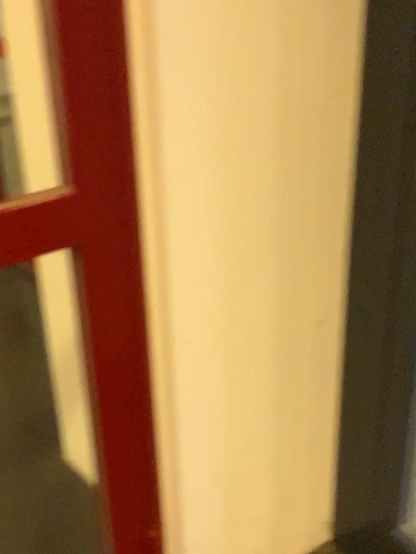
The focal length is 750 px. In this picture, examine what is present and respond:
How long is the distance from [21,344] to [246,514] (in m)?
1.58

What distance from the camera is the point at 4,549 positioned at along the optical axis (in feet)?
6.49

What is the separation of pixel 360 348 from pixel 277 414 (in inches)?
9.2

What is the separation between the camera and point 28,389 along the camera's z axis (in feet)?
8.81

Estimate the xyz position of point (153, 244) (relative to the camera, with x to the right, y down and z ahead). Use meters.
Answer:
(-0.10, -0.06, 1.33)

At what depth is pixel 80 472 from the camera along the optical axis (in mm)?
2005

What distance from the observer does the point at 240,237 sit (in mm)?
1426

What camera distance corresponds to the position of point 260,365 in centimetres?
154

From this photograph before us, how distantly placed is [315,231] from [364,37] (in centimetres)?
38

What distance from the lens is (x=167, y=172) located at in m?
1.31

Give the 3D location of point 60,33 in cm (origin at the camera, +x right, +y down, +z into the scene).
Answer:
(-24, -40, 122)

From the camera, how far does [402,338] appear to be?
167 cm

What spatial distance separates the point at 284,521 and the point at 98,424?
661mm

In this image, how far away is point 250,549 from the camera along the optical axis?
1.80 meters

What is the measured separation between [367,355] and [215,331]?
0.37 metres

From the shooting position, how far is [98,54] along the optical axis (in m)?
1.21

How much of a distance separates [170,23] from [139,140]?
0.19 m

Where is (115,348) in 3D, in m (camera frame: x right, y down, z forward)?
(-0.18, 0.14, 1.43)
